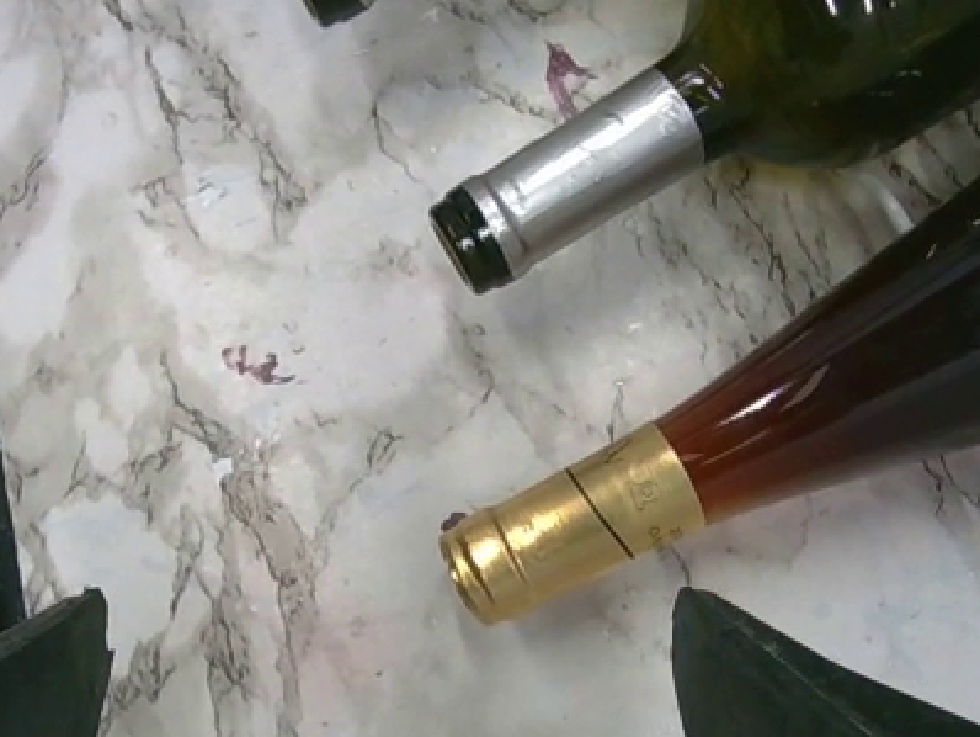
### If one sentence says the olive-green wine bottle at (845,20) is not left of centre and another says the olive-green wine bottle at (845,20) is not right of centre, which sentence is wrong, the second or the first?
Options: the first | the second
the second

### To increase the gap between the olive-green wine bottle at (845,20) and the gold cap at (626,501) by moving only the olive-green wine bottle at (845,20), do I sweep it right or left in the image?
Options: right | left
right

